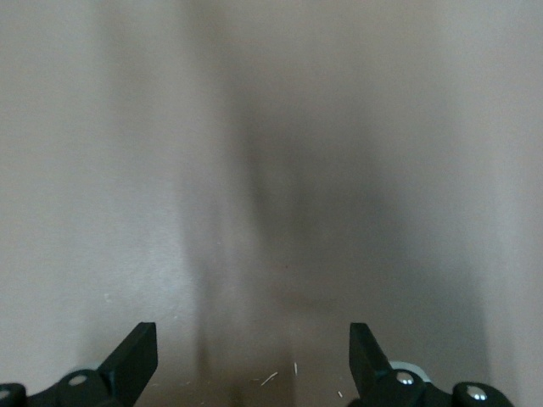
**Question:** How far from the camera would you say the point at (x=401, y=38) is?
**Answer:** The distance between the lens and the point at (x=401, y=38) is 31.2 cm.

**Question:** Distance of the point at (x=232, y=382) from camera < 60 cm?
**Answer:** Yes.

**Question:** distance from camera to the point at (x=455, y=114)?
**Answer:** The range from the camera to the point at (x=455, y=114) is 31.7 cm.

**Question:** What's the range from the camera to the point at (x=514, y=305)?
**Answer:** The estimated depth of the point at (x=514, y=305) from the camera is 31.7 cm.

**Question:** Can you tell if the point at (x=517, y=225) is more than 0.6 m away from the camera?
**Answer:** No.

